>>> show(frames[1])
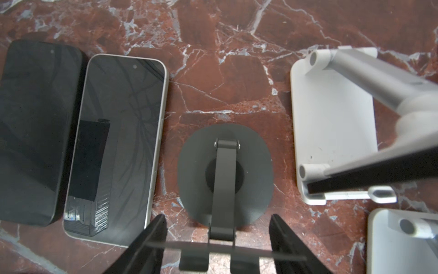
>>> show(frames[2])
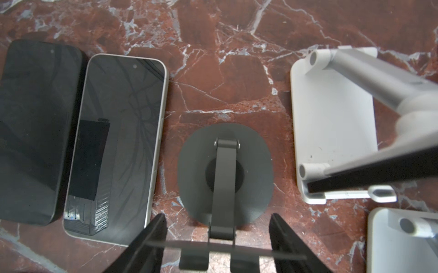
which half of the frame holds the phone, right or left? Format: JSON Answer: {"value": "left"}
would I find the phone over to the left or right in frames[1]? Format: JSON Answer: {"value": "left"}
